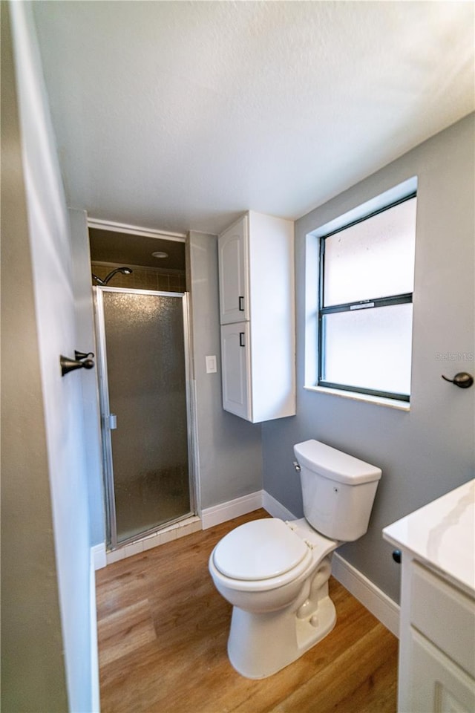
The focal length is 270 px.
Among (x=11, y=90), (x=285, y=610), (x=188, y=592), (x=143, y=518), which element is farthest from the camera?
(x=143, y=518)

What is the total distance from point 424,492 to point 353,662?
0.79 metres

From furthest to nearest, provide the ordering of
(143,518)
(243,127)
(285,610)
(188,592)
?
(143,518) → (188,592) → (285,610) → (243,127)

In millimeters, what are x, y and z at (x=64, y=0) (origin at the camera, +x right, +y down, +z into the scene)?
(-393, -810, 604)

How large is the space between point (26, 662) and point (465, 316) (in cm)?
146

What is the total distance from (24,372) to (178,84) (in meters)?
0.95

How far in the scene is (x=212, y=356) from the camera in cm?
195

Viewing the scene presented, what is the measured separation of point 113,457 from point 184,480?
549mm

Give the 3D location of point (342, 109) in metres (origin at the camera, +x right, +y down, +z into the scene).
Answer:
(0.36, -0.84, 0.91)

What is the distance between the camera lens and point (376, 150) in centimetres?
110

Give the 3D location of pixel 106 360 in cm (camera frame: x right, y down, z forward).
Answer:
(-84, 3, 171)

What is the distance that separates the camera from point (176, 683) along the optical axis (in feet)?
3.53

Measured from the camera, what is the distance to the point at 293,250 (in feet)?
5.68

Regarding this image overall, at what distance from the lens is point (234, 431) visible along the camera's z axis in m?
2.04

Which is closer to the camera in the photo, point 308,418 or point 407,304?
point 407,304

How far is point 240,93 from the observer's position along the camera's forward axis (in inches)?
33.0

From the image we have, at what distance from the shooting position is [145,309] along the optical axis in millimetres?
1829

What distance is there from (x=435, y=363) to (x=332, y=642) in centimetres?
133

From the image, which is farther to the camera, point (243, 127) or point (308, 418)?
point (308, 418)

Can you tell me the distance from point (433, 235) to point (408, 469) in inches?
38.3

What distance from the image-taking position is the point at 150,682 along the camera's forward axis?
42.4 inches

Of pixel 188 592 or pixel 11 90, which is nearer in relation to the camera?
pixel 11 90

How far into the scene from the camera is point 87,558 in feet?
4.45
